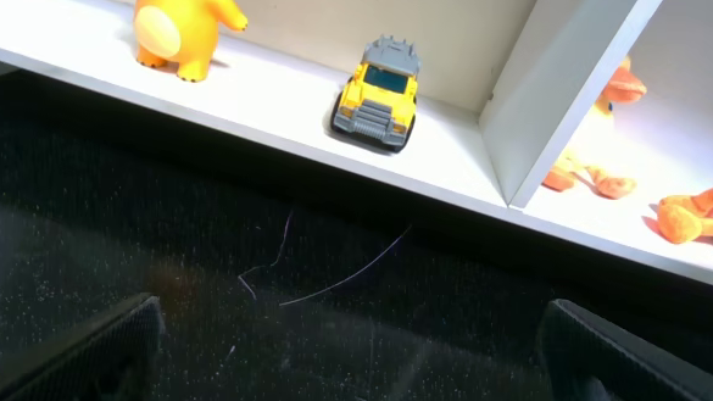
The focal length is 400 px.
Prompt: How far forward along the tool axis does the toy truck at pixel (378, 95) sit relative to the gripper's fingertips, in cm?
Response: Approximately 22.9 cm.

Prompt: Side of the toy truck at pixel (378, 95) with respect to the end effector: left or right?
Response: Right.

